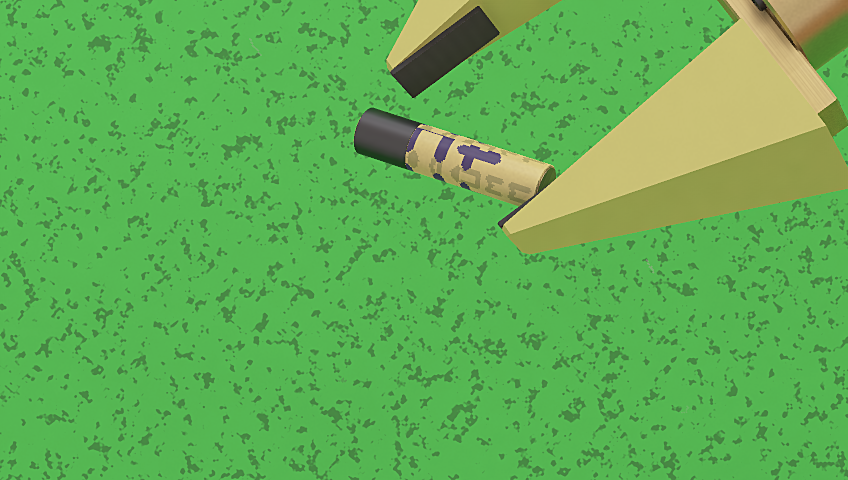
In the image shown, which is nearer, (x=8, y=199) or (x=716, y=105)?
(x=716, y=105)

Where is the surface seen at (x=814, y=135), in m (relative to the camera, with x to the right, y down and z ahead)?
(0.078, -0.021, 0.587)

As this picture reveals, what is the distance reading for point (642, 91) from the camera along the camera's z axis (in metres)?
0.834

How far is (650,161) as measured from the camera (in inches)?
23.56

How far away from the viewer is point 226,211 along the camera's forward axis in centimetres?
83.0

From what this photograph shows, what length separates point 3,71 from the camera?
835 millimetres

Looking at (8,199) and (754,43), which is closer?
(754,43)

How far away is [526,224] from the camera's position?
609mm

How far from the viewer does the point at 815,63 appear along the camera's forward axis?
2.008 feet

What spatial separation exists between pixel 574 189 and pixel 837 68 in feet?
0.817

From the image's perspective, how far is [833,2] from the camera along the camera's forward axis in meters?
0.600

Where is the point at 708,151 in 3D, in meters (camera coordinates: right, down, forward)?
(0.058, -0.018, 0.593)

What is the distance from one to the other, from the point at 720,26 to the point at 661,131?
0.244 m

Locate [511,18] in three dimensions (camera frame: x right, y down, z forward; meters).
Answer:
(0.019, -0.048, 0.640)

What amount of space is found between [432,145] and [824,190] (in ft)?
0.274

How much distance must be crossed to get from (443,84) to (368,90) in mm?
21

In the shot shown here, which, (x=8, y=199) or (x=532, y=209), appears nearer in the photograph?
(x=532, y=209)

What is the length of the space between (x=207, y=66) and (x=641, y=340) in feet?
0.479

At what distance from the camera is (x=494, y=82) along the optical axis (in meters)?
0.835

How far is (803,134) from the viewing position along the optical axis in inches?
23.04

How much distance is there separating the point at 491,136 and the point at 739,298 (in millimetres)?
84
